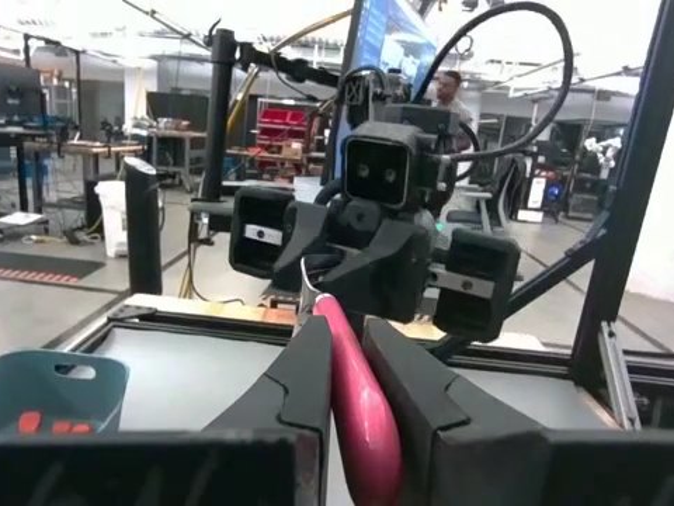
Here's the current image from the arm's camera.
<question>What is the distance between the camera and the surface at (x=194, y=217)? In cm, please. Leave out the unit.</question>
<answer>111.1</answer>
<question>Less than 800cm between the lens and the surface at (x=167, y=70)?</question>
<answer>Yes</answer>
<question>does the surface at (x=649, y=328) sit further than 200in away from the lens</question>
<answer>No</answer>
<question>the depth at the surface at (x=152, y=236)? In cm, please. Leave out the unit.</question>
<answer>191.7</answer>
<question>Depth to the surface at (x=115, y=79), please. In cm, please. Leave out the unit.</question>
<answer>498.5</answer>
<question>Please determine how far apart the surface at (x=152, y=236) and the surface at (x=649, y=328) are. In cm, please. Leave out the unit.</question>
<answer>322.8</answer>
